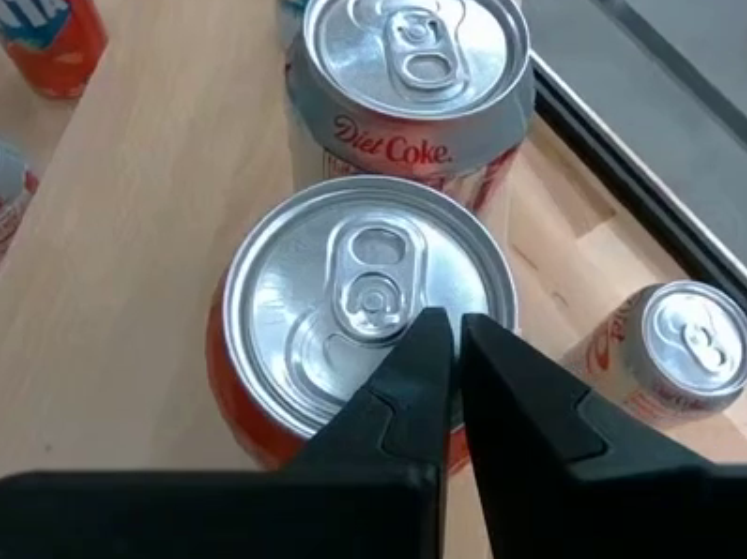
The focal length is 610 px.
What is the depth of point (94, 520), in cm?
3.6
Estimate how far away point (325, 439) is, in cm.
6.4
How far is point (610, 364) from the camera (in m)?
0.30
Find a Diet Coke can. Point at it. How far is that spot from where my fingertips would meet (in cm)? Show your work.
Where the fingertips would meet: pixel (468, 343), depth: about 10.9 cm
Diet Coke can: pixel (410, 79), depth: about 13.7 cm
Forward = object depth - fingertip depth = 13.7 - 10.9 = 2.8 cm
Right of the fingertips: about -1.0 cm
Down from the fingertips: about -5.4 cm
Total distance = sqrt(forward^2 + right^2 + down^2) = sqrt(2.8^2 + (-1.0)^2 + (-5.4)^2) = 6.2 cm
